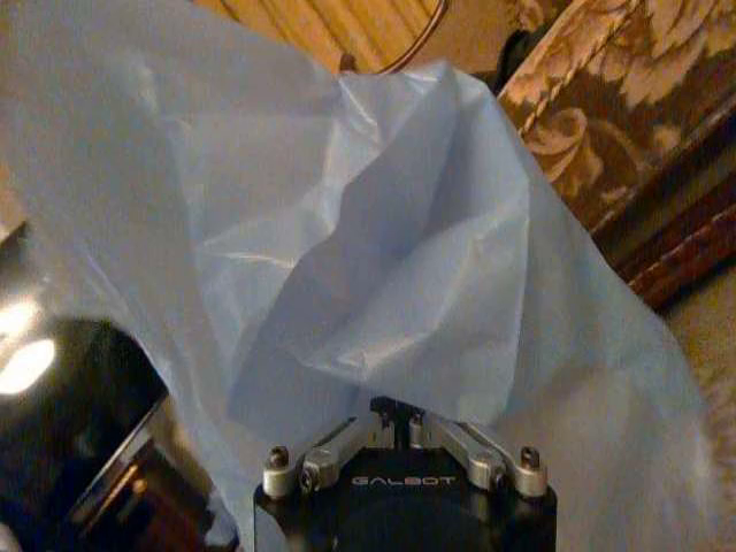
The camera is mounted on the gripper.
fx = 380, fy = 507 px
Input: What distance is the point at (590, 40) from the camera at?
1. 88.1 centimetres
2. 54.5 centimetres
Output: 2
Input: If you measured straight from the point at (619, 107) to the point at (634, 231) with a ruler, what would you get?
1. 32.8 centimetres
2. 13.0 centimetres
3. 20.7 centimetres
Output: 3
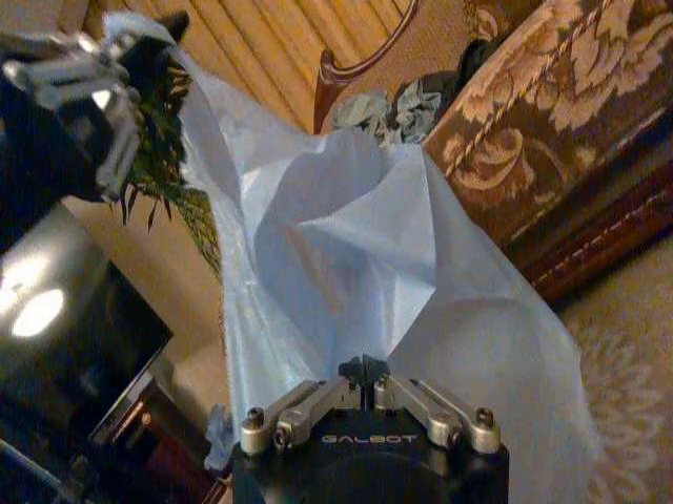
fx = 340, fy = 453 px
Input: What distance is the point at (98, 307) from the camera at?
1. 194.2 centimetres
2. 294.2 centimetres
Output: 1
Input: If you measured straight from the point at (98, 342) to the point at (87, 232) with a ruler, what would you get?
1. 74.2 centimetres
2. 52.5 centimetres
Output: 2
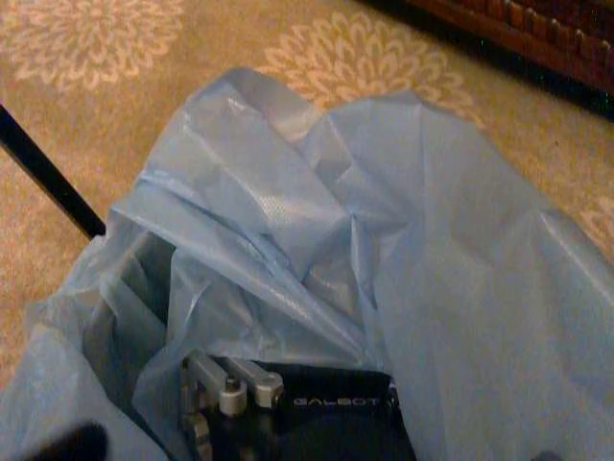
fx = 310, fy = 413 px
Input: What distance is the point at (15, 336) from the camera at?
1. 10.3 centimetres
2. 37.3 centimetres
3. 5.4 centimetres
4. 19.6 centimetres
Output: 2
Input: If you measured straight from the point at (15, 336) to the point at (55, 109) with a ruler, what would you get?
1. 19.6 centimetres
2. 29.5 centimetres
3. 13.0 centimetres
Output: 2
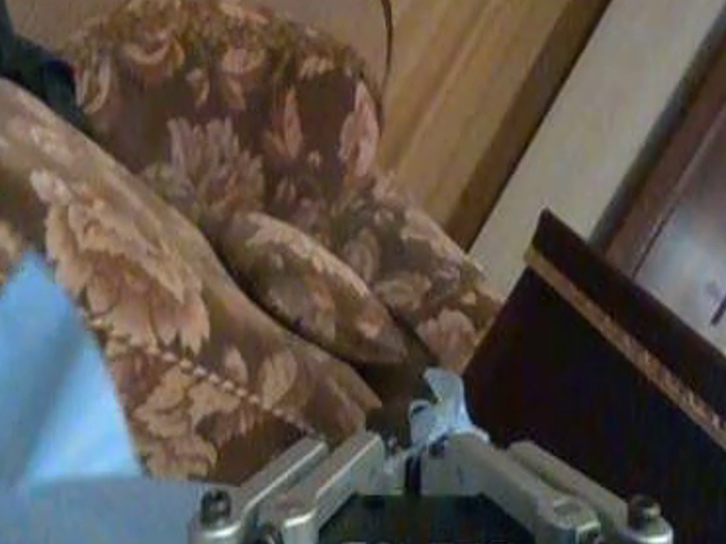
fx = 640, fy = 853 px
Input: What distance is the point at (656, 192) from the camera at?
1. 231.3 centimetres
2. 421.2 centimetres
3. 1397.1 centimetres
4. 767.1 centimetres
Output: 1
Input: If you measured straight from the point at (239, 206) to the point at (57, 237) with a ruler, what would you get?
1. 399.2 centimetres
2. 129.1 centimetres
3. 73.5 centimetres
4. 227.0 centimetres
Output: 3
